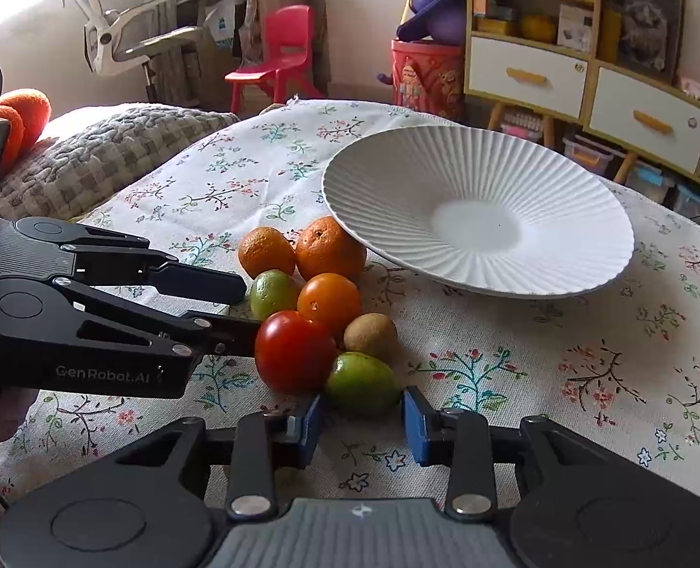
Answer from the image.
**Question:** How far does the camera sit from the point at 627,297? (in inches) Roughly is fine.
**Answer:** 8 in, roughly.

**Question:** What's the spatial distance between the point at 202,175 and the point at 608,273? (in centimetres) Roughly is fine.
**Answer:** I'd say 35 cm.

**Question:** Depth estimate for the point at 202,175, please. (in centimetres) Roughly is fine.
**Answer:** That's 34 cm.

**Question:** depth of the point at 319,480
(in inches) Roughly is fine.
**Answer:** I'd say 5 in.

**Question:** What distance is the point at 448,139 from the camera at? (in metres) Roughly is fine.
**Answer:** 0.29 m.

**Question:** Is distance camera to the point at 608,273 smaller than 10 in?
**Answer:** yep

